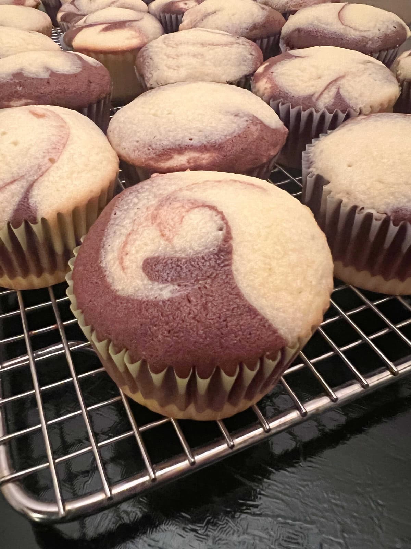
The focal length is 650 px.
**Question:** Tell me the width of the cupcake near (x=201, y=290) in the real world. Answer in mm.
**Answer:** It measures about 67 mm.

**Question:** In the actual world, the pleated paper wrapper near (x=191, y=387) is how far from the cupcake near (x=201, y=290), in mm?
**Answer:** Around 26 mm, point to point.

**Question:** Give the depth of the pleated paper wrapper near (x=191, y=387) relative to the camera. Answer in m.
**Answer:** It's 0.170 m away.

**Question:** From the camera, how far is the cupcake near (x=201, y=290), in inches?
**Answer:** Somewhere near 6.5 in.

